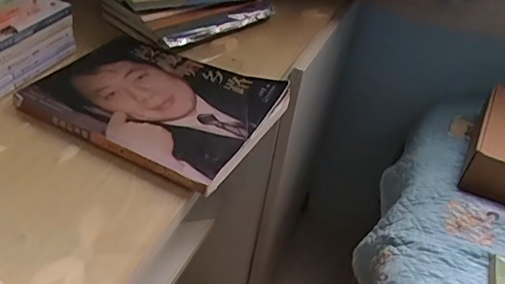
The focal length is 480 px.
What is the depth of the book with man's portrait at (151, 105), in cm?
55.2
